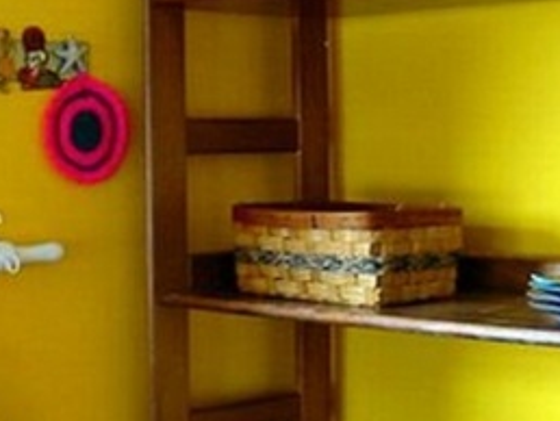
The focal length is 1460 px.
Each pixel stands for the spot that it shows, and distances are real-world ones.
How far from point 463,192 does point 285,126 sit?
1.00 ft

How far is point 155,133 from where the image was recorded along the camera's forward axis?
6.68ft

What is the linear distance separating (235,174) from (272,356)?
0.29 metres

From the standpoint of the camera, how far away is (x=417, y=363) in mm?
2173

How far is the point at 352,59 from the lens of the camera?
225cm

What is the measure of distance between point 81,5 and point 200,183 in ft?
1.11

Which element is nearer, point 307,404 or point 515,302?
point 515,302

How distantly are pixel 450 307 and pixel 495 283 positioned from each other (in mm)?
199

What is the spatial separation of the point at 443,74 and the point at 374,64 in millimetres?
135

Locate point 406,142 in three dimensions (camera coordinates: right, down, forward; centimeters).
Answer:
(19, -10, 218)

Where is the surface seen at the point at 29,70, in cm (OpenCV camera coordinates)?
(-34, -19, 194)

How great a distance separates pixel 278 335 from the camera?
228cm

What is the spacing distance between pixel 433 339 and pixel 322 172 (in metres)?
0.32

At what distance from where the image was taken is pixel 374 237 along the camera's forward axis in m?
1.84

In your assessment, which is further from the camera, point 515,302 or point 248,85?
point 248,85

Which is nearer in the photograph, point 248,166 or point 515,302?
point 515,302

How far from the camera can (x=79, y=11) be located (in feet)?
6.58

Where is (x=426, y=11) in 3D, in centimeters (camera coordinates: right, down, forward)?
(21, -29, 213)

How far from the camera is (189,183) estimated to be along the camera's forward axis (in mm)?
2170

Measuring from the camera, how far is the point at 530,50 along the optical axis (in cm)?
201

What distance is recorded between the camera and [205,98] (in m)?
2.17
